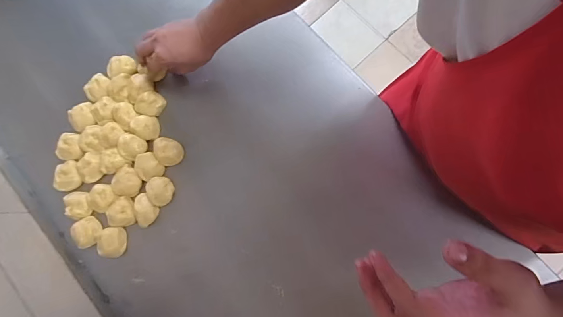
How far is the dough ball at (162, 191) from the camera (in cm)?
56.1
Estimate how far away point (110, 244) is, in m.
0.547
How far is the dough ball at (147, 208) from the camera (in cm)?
56.2
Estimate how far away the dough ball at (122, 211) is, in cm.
56.5
